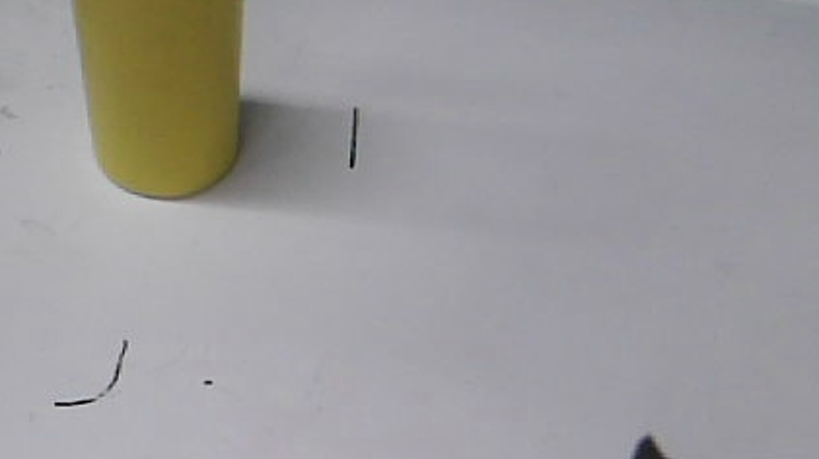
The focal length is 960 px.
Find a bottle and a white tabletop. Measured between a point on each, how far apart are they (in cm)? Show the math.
Bottle: pixel (156, 10), depth ≈ 32.7 cm
White tabletop: pixel (92, 389), depth ≈ 36.1 cm
Offset in the image plane ≈ 13.6 cm
Depth offset = 36.1 − 32.7 = 3.4 cm
Total distance = √(offset in the image plane² + depth offset²) = √(13.6² + 3.4²) = 14.0 cm
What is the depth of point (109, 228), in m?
0.402
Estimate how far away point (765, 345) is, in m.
0.407
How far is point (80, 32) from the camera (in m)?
0.351
